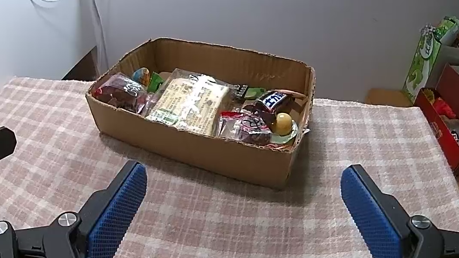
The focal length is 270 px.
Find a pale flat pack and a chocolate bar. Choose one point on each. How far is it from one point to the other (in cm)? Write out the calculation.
Pale flat pack: pixel (193, 104), depth ≈ 31.0 cm
Chocolate bar: pixel (274, 100), depth ≈ 32.7 cm
Gap across the image ≈ 9.8 cm
Depth gap = 32.7 - 31.0 = 1.7 cm
Straight-line distance = sqrt(gap across the image^2 + depth gap^2) = sqrt(9.8^2 + 1.7^2) = 9.9 cm
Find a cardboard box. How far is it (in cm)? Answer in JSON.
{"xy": [193, 148], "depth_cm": 25.9}
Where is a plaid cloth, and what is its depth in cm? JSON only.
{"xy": [232, 251], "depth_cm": 20.6}
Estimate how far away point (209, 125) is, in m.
0.29
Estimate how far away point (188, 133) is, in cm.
24.3
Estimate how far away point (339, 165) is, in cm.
28.9
